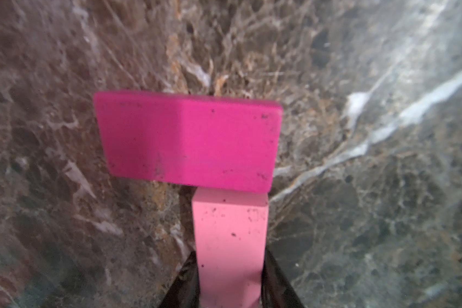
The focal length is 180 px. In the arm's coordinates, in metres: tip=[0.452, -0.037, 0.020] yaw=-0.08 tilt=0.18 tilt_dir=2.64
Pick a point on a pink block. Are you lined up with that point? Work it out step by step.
Pink block: at (229, 213)
Where the gripper would land: (230, 260)
Error right in the image ~ 0.003 m
Error up in the image ~ 0.038 m
Image right, in the arm's axes = (cos(yaw), sin(yaw)) = (cos(-0.08), sin(-0.08)) = (0.997, -0.080)
Image up, in the arm's axes = (-sin(yaw), cos(yaw)) = (0.080, 0.997)
Move = error right * image right + error up * image up = 0.003 * (0.997, -0.080) + 0.038 * (0.080, 0.997) = (0.006, 0.038) m
Goal = tip + move = (0.452, -0.037) + (0.006, 0.038) = (0.458, 0.001) m
Length of the move = sqrt(0.006**2 + 0.038**2) = 0.038 m
Lined up (within 0.02 m)? 0.038 >= 0.02, so no
